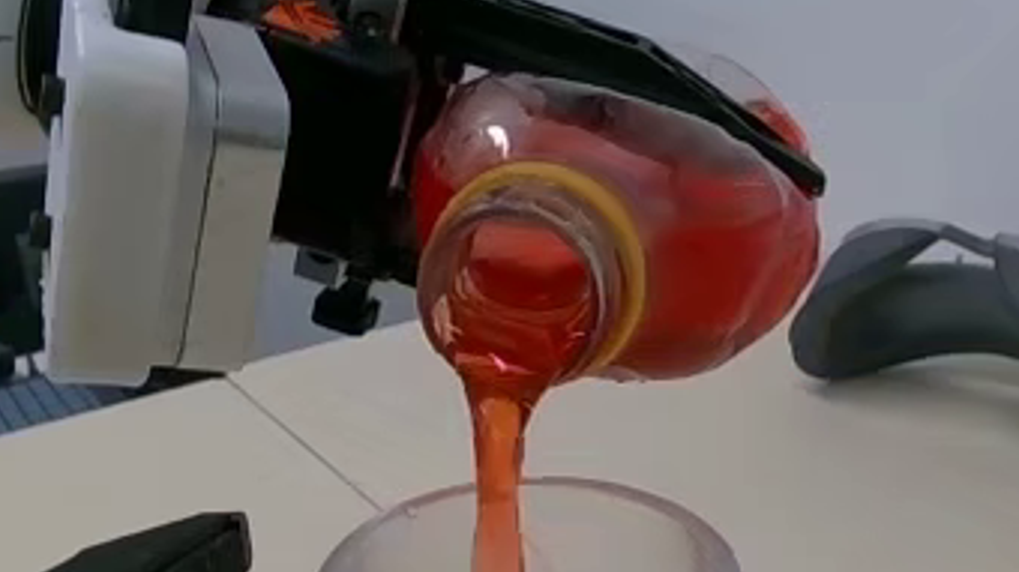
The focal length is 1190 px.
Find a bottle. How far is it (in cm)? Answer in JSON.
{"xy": [606, 235], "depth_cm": 17.6}
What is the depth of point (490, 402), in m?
0.17
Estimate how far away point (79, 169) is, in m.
0.15
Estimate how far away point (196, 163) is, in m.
0.16
